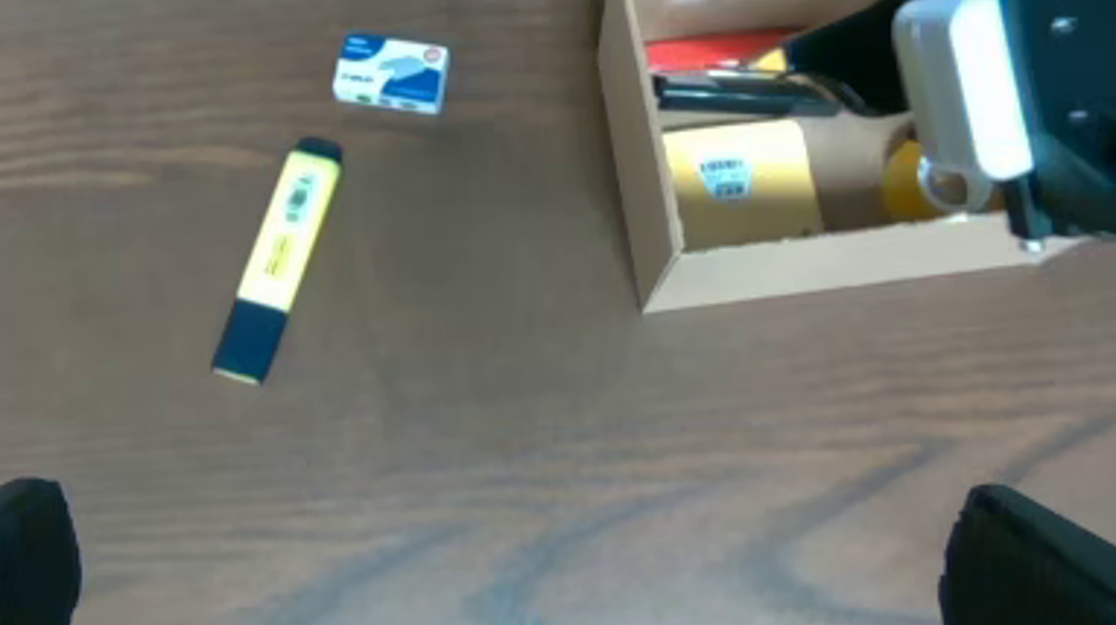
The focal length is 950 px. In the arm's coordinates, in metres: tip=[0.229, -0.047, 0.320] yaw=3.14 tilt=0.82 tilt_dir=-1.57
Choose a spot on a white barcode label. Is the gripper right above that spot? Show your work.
White barcode label: pixel (723, 170)
Where the gripper would land: (494, 556)
Gap right in the picture ≈ 0.106 m
Gap up in the picture ≈ 0.169 m
Picture right, in the arm's axes = (cos(yaw), sin(yaw)) = (cos(3.14), sin(3.14)) = (-1.000, 0.002)
Picture up, in the arm's axes = (-sin(yaw), cos(yaw)) = (-0.002, -1.000)
Move = gap right × picture right + gap up × picture up = 0.106 × (-1.000, 0.002) + 0.169 × (-0.002, -1.000) = (-0.106, -0.169) m
Goal = tip + move = (0.229, -0.047) + (-0.106, -0.169) = (0.123, -0.216) m
Distance to move = √((-0.106)² + (-0.169)²) = 0.199 m
Lined up (within 0.02 m)? 0.199 ≥ 0.02, so no
